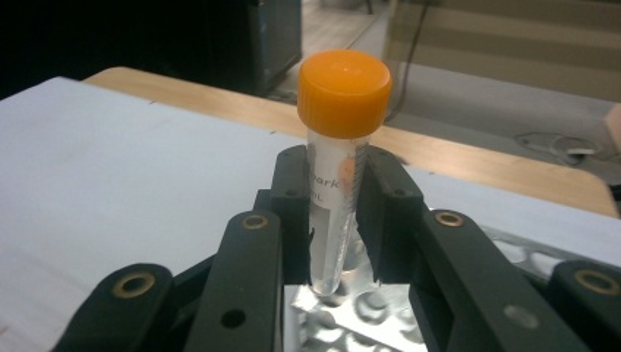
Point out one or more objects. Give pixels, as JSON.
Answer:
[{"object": "clear tube", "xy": [334, 206]}]

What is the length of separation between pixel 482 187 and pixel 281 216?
33.6 cm

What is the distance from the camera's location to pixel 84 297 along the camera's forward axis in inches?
9.81

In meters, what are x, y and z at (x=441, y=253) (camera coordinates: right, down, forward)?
(0.025, 0.015, 0.061)

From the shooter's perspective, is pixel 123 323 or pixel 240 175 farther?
pixel 240 175

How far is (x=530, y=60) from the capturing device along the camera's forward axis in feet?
4.008

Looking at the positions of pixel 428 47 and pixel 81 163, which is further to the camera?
pixel 428 47

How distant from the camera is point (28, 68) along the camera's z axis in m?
0.867

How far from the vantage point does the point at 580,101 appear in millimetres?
1888

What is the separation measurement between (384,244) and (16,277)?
1.059 ft

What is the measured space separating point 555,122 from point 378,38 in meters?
1.399

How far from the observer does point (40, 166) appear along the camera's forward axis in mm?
360

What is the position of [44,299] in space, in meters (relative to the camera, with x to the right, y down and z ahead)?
(-0.207, 0.097, 0.247)

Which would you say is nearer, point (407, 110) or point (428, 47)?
point (428, 47)

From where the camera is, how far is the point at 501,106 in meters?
1.833

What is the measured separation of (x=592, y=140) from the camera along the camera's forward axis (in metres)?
1.605

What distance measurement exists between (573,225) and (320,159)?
358 millimetres

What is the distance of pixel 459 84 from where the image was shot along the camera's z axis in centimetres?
202.9
